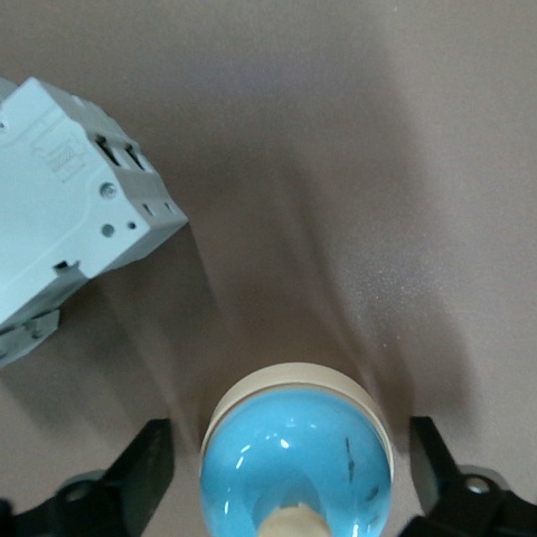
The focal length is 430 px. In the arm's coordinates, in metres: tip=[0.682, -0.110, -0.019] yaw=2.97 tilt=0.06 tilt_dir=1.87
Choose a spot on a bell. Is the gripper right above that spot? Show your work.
Bell: at (294, 459)
Going straight down, the gripper lands at: (290, 427)
Error right in the picture ≈ 0.003 m
Error up in the picture ≈ 0.016 m (measured in the arm's xy plane; from this camera angle, the point appears below the landing spot)
Picture right, in the arm's axes = (cos(yaw), sin(yaw)) = (cos(2.97), sin(2.97)) = (-0.985, 0.171)
Picture up, in the arm's axes = (-sin(yaw), cos(yaw)) = (-0.171, -0.985)
Move = error right × picture right + error up × picture up = 0.003 × (-0.985, 0.171) + 0.016 × (-0.171, -0.985) = (-0.006, -0.015) m
Target = tip + move = (0.682, -0.110) + (-0.006, -0.015) = (0.676, -0.125) m
Distance to move = √((-0.006)² + (-0.015)²) = 0.016 m
Lined up (within 0.02 m)? 0.016 < 0.02, so yes
